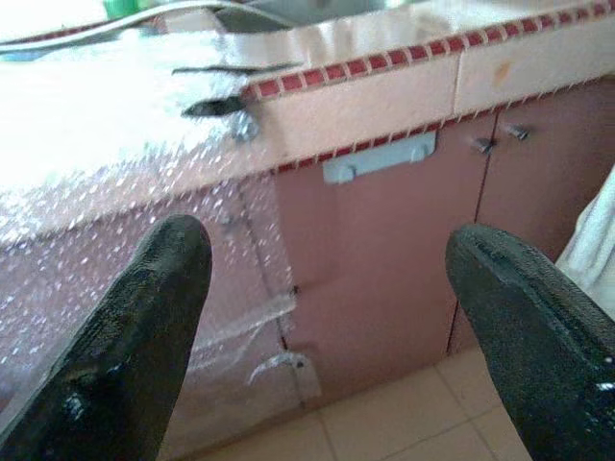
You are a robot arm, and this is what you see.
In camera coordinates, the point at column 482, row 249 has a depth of 85 millimeters.
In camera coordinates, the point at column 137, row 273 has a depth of 72 millimeters.
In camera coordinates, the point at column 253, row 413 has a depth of 748 millimeters.
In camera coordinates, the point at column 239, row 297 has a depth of 459 millimeters.
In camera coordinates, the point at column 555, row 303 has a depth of 66 millimeters.
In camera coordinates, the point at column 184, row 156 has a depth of 306 millimeters.
